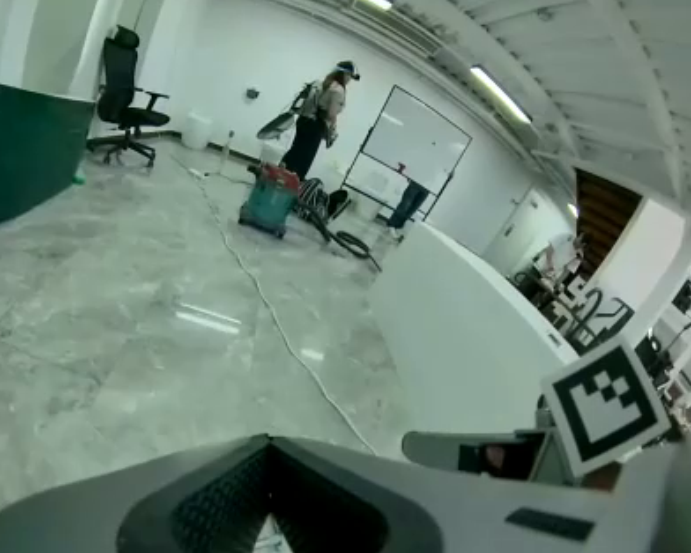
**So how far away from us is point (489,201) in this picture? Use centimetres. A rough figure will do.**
543 cm

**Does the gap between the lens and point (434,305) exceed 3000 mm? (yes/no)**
no

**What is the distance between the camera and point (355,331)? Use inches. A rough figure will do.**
53 in

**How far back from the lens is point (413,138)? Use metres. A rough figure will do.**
3.12 m

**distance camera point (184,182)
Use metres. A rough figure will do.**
1.94 m

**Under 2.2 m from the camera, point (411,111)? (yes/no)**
no

